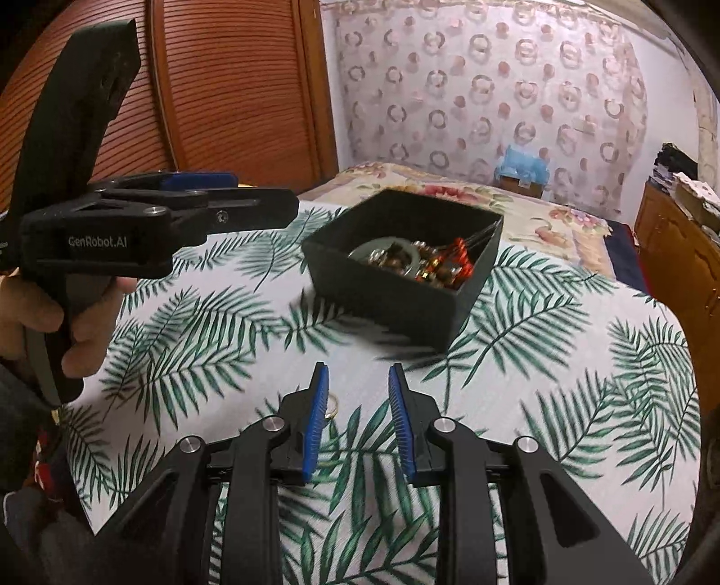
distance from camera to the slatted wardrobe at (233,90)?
28.5in.

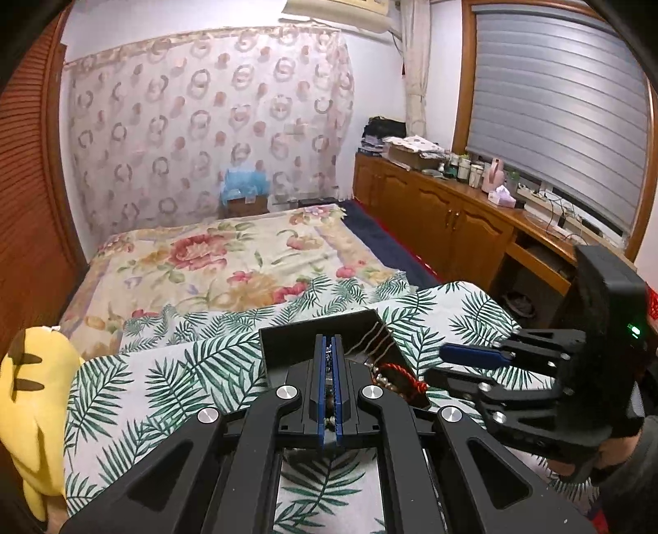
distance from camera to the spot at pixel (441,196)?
54.5in.

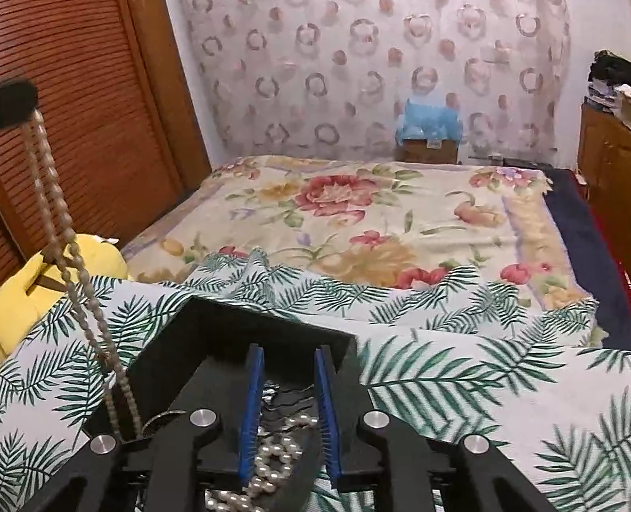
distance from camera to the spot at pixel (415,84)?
64.3in.

